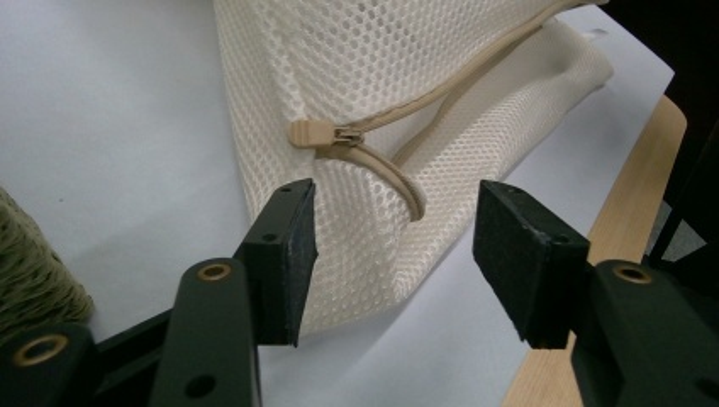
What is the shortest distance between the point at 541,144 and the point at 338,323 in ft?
0.664

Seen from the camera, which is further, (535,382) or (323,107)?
(535,382)

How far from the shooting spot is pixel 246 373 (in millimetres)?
48

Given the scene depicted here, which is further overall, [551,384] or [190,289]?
[551,384]

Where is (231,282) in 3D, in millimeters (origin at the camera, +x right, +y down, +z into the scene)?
(-22, 14, 63)

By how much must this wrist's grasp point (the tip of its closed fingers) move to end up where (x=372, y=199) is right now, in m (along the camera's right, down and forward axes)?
(-0.005, -0.004, 0.022)

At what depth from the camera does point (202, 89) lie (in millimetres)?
182

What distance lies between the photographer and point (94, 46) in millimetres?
171

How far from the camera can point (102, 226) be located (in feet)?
0.459

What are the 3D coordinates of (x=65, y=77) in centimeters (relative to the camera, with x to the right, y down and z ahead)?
(-12.9, -5.5, 16.0)

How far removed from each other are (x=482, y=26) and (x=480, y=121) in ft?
0.189

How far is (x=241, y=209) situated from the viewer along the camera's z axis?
0.162m

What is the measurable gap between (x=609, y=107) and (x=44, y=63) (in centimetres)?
39.0

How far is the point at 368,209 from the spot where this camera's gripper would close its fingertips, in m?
0.024

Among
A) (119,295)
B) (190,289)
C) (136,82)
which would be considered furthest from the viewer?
(136,82)

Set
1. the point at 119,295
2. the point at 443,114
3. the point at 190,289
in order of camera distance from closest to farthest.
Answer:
1. the point at 190,289
2. the point at 119,295
3. the point at 443,114

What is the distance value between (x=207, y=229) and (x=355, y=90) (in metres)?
0.083

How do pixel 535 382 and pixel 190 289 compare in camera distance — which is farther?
pixel 535 382

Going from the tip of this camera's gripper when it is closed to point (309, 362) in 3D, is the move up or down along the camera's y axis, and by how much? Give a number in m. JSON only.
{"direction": "down", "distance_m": 0.061}

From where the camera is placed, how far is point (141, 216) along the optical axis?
0.146 m

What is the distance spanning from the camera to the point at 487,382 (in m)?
0.168

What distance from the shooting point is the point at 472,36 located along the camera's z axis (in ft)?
0.605

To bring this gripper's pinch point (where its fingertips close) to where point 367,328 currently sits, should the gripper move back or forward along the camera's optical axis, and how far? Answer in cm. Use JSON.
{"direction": "forward", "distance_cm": 4.7}

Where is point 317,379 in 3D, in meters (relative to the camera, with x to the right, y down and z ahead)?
(-0.016, 0.068, 0.143)

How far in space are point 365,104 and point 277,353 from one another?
10.4cm

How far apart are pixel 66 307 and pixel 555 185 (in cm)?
26.2

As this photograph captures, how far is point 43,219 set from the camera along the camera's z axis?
134 mm
